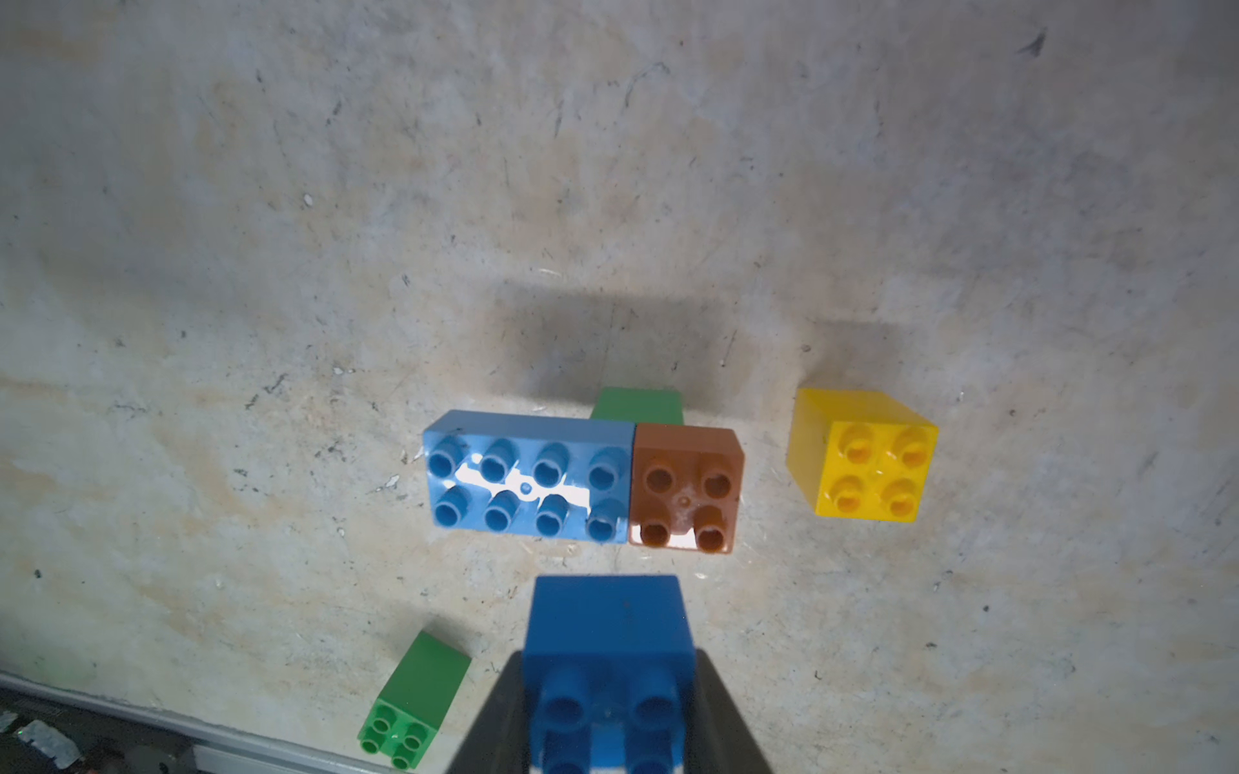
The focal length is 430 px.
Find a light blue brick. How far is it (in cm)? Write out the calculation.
Pixel: (535, 476)
Endpoints: (427, 468), (630, 483)
Size in the image = √((630 - 427)² + (483 - 468)²) = 204 px
Real size ≈ 6.2 cm
Distance from the camera = focal length × real size / size in the image = 430 × 6.2 / 204 = 13.1 cm
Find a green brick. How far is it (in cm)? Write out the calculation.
Pixel: (397, 732)
Endpoints: (384, 685), (442, 719)
Size in the image = √((442 - 384)² + (719 - 685)²) = 67 px
Real size ≈ 3.1 cm
Distance from the camera = focal length × real size / size in the image = 430 × 3.1 / 67 = 19.9 cm
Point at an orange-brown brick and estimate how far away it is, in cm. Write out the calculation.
Pixel: (686, 460)
Endpoints: (631, 485), (740, 492)
Size in the image = √((740 - 631)² + (492 - 485)²) = 109 px
Real size ≈ 3.1 cm
Distance from the camera = focal length × real size / size in the image = 430 × 3.1 / 109 = 12.2 cm
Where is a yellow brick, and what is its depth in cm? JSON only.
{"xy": [862, 442], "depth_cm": 13.6}
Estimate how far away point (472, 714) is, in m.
0.251
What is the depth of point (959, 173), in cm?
14.5
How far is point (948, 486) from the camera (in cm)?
17.8
